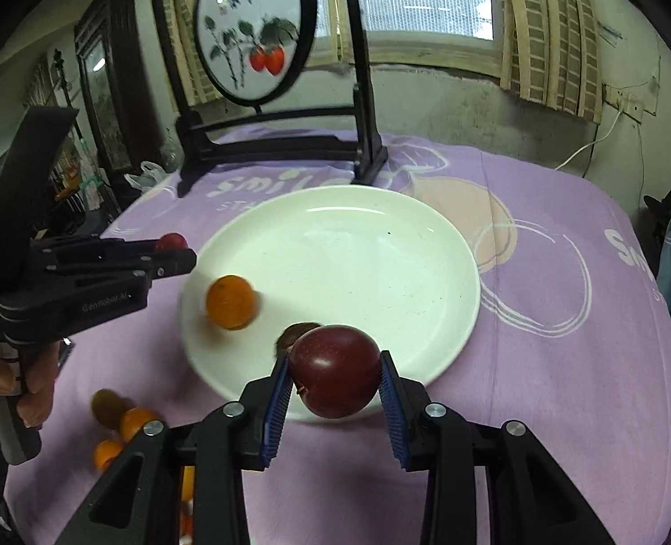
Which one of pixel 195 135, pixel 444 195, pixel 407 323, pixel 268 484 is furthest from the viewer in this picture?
pixel 195 135

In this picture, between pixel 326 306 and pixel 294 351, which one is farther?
pixel 326 306

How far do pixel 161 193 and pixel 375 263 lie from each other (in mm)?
456

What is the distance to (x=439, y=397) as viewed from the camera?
0.537 feet

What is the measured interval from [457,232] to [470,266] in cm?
4.0

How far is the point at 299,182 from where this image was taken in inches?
14.84

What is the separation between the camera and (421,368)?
6.25 inches

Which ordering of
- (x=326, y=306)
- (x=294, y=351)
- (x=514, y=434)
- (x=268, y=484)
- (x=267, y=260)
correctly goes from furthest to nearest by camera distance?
1. (x=267, y=260)
2. (x=326, y=306)
3. (x=268, y=484)
4. (x=294, y=351)
5. (x=514, y=434)

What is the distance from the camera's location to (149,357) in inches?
8.21

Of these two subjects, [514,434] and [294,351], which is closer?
[514,434]

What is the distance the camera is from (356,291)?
0.23 m

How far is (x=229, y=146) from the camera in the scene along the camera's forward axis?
433mm

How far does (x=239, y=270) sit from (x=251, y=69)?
298mm

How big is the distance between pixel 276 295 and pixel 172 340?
111 millimetres

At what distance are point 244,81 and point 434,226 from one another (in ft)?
1.16

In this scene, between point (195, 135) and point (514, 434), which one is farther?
point (195, 135)

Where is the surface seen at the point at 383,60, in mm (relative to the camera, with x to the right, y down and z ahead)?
(157, -710, 707)

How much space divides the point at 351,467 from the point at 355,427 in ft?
0.09

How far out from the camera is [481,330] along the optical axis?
0.625 ft

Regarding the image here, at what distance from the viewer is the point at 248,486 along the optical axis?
0.13 meters

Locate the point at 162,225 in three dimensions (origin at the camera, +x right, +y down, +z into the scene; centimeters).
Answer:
(-27.0, -7.7, 36.6)

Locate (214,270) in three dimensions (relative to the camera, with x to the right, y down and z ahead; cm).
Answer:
(-12.0, -0.3, 25.6)

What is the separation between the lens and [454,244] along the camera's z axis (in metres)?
0.23
